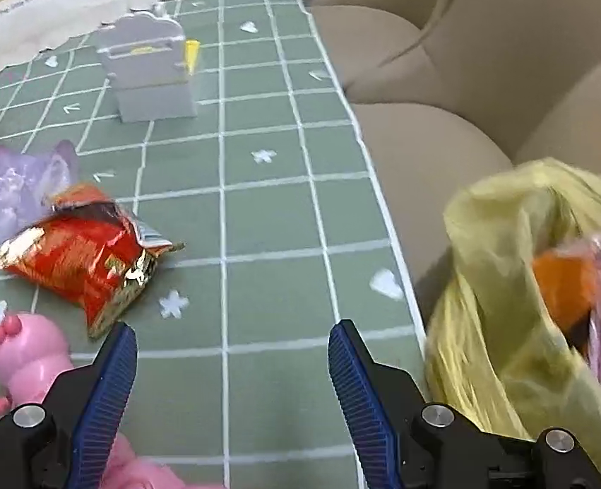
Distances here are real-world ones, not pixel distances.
<question>Measure how far point (321, 446) and point (510, 409) are from each other. Round it. Answer in a sentence.</question>
<answer>That's roughly 7 cm.</answer>
<question>Say which is nearer to the lens: point (146, 155) or point (304, 75). Answer in a sentence.</question>
<answer>That's point (146, 155).</answer>
<question>distance from camera to point (321, 446)? Round it. Answer in a sentence.</question>
<answer>Its depth is about 16 cm.</answer>
<question>what depth is point (510, 409) at
Round it. Tell me briefly.</question>
<answer>Somewhere near 14 cm.</answer>
<question>Can you tell how far point (462, 140) is from the camera? Round it. Tell me briefly.</question>
<answer>80 cm from the camera.</answer>
